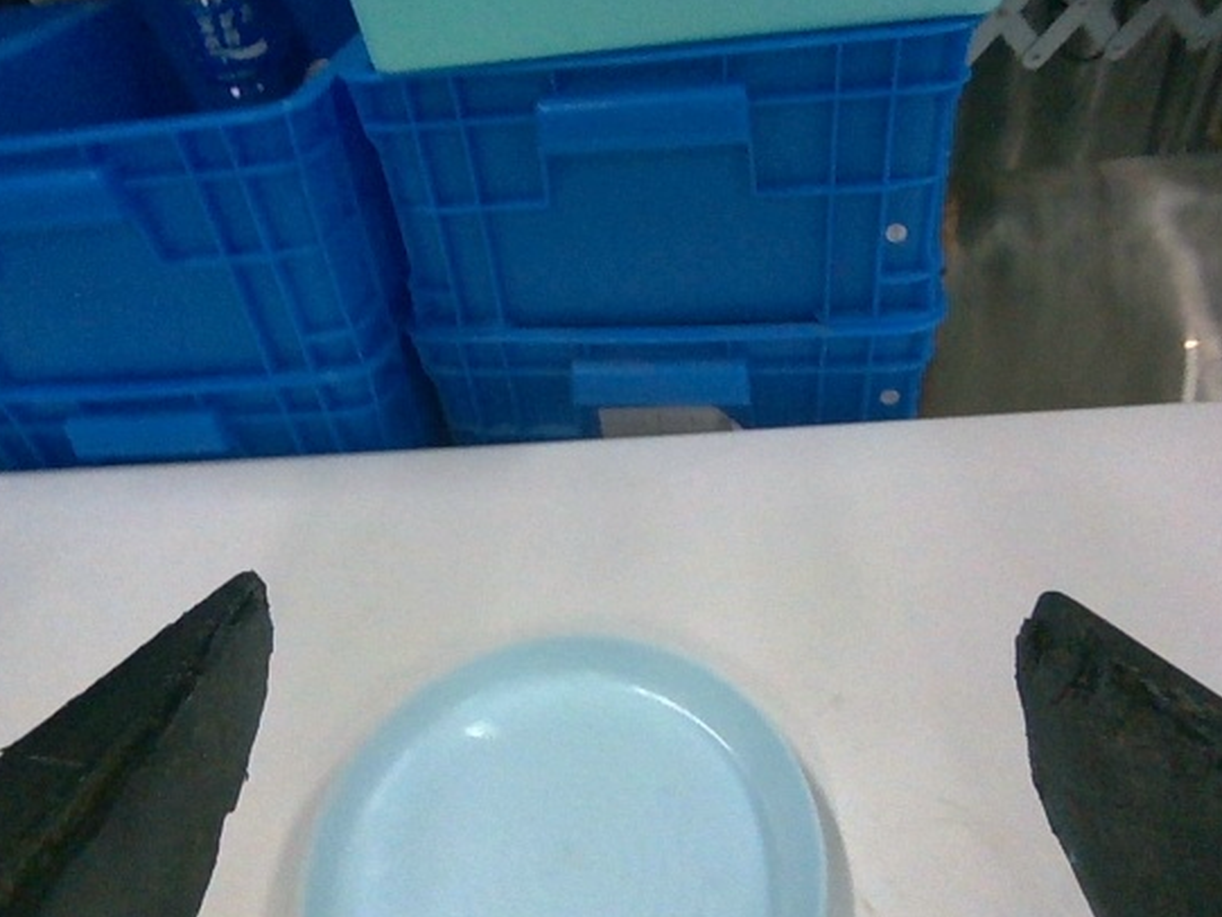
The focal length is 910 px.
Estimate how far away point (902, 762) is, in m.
0.339
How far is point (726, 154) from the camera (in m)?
0.458
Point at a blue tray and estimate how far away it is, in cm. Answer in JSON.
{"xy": [570, 802], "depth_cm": 34.4}
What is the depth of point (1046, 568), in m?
0.412
